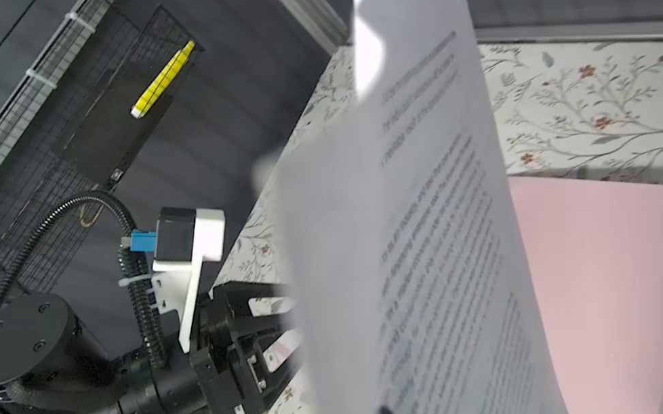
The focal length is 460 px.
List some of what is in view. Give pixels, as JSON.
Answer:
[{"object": "printed file sheet", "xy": [445, 270]}]

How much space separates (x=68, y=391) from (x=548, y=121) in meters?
0.531

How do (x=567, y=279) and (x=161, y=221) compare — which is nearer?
(x=161, y=221)

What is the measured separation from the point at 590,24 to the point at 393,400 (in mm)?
643

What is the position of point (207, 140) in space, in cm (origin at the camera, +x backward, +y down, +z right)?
(-82.6, -11.3, -21.6)

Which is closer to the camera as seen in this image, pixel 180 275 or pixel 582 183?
pixel 180 275

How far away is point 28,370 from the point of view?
28.1 cm

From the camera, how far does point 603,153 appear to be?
48.0cm

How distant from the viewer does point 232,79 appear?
82.7 cm

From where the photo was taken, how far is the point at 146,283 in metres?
0.341

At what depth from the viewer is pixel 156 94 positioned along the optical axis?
1.945 feet

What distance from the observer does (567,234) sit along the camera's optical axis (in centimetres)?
44.8

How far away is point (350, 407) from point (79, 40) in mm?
712

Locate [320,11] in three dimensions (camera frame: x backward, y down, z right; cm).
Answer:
(-88.7, -36.4, -1.9)

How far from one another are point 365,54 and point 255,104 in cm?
79.6

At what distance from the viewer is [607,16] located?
0.556 m

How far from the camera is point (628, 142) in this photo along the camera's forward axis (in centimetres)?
46.7

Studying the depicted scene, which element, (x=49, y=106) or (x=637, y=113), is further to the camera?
(x=49, y=106)
